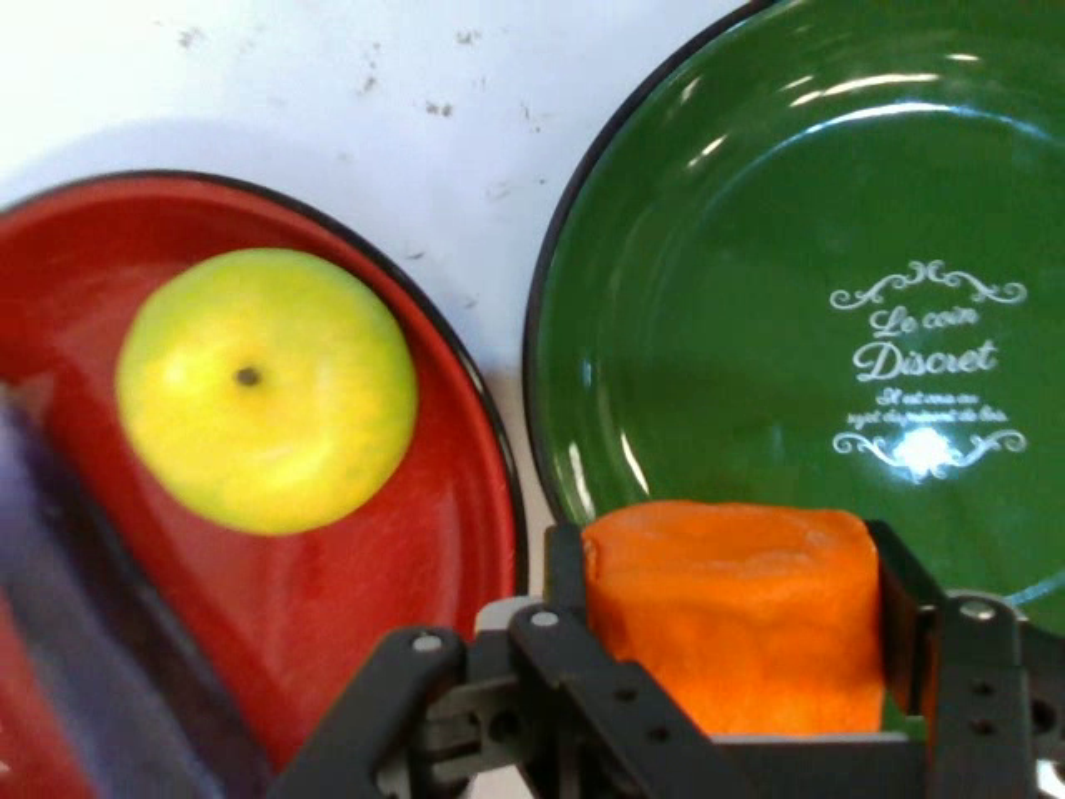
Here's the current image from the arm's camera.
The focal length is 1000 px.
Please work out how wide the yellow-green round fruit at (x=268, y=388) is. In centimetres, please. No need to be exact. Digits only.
8
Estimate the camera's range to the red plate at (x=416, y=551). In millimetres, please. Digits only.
331
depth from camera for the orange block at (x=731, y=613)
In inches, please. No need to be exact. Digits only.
6
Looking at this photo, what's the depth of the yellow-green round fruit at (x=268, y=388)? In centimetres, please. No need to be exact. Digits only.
27
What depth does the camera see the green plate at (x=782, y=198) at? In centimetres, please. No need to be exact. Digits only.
31
